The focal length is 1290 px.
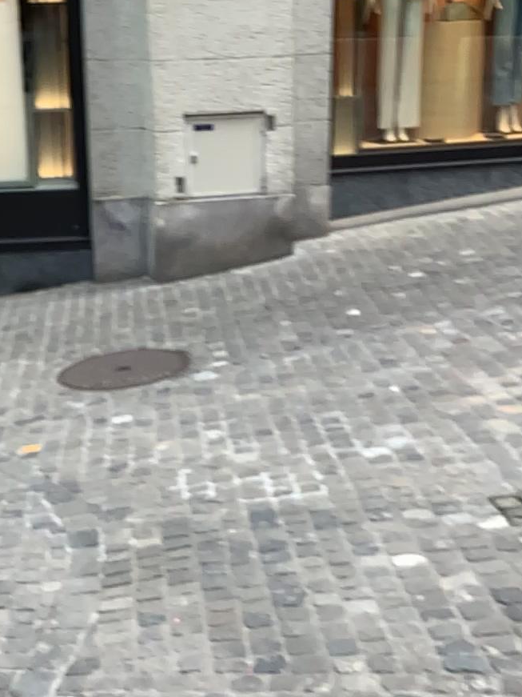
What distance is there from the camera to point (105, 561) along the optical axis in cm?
424

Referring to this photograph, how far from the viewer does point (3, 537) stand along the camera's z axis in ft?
14.8

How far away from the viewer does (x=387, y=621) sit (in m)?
3.60

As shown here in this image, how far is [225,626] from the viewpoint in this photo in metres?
3.67

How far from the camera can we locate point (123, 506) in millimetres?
4722

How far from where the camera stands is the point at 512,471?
4640 mm
